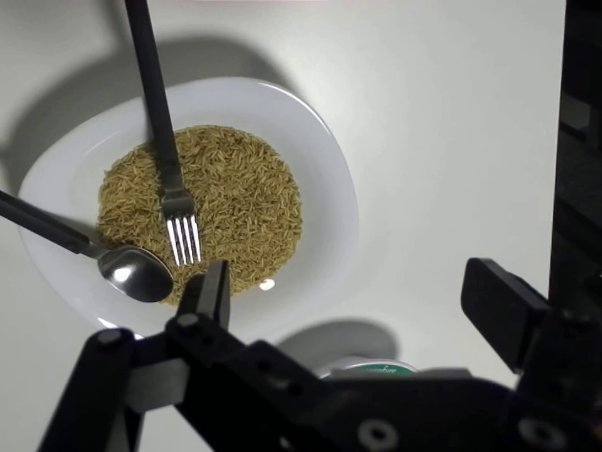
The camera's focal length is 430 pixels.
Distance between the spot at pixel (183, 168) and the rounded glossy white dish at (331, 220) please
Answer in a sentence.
Taking depth into account, the spot at pixel (183, 168) and the rounded glossy white dish at (331, 220) are 11.4 cm apart.
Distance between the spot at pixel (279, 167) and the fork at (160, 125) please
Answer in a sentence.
Taking depth into account, the spot at pixel (279, 167) and the fork at (160, 125) are 9.6 cm apart.
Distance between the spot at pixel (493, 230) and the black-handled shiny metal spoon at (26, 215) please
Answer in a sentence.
Taking depth into account, the spot at pixel (493, 230) and the black-handled shiny metal spoon at (26, 215) are 37.4 cm apart.
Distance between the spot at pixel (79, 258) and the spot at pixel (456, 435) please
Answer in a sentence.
Taking depth into account, the spot at pixel (79, 258) and the spot at pixel (456, 435) are 27.1 cm apart.
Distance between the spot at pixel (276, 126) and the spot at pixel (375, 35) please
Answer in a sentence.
Taking depth into account, the spot at pixel (276, 126) and the spot at pixel (375, 35) are 8.5 cm apart.
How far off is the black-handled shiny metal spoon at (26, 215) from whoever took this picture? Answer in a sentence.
From where the picture was taken, the black-handled shiny metal spoon at (26, 215) is about 22.7 cm away.
